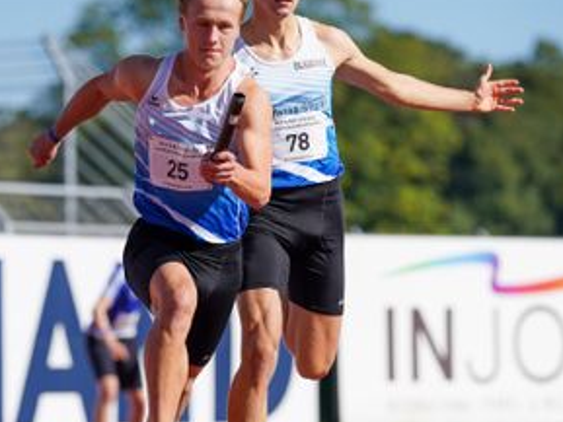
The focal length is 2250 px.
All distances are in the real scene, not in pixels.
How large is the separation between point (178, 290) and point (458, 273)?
1717cm

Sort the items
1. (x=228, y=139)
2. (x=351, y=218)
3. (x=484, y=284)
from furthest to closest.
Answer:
(x=351, y=218)
(x=484, y=284)
(x=228, y=139)

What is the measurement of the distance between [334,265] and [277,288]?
16.9 inches

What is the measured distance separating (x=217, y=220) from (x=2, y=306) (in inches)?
493

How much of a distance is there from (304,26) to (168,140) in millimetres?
1055

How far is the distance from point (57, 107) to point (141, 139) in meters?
26.3

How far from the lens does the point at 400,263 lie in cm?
2590

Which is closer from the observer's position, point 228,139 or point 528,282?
point 228,139

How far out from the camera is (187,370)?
9836mm

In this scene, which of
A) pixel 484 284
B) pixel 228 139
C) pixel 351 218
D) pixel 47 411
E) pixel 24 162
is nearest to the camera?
pixel 228 139

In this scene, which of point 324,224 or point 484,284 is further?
point 484,284

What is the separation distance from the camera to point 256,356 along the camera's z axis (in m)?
9.89

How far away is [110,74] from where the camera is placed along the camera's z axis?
977 centimetres

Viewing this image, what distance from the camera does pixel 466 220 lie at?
259ft

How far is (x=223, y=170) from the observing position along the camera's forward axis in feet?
29.4

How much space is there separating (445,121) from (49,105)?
46.4 meters

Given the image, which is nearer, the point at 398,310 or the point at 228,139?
the point at 228,139

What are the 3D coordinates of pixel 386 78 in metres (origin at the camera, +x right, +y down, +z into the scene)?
(0.48, -0.61, 10.27)

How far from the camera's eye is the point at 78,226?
2483cm

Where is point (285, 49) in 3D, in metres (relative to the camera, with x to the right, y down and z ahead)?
(0.02, -0.73, 10.11)

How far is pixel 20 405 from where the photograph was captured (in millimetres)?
21975

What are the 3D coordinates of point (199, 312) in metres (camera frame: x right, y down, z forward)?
(-0.36, 0.44, 9.77)

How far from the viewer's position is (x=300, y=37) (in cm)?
1015
